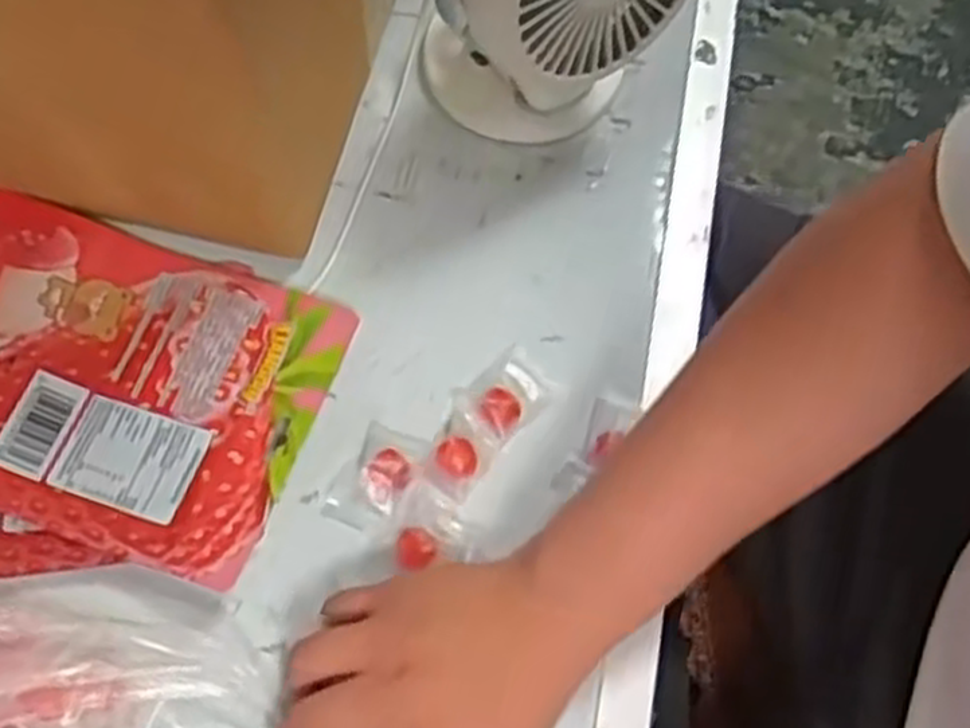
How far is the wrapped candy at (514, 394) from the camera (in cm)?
52.9
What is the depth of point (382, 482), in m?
0.51
